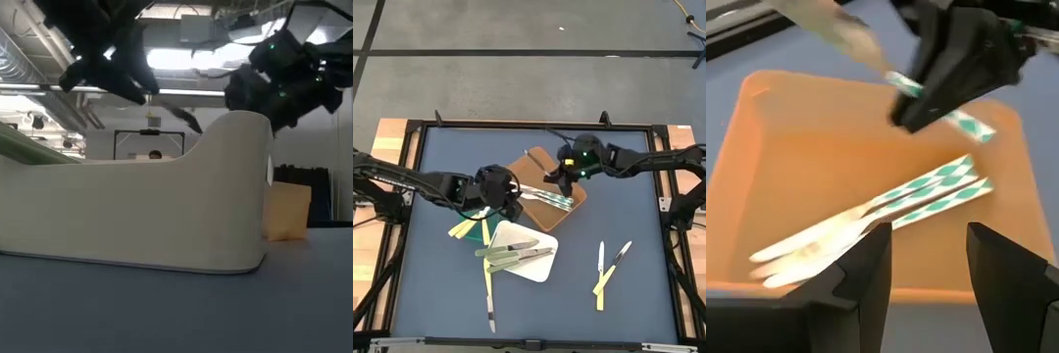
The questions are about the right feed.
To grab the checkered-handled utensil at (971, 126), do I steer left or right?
Right.
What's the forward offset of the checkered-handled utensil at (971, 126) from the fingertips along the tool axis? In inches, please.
4.4in.
